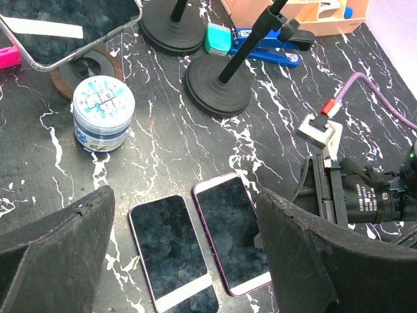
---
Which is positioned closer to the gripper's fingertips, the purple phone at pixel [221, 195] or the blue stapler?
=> purple phone
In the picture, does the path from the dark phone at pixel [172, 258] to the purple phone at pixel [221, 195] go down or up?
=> up
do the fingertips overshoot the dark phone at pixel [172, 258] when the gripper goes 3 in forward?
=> Yes.
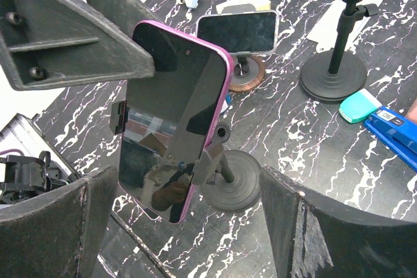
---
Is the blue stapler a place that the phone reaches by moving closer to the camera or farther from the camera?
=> farther
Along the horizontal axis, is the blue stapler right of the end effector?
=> Yes.
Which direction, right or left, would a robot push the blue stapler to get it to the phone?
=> left
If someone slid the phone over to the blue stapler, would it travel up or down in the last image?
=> down
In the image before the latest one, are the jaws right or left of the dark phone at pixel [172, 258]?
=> right
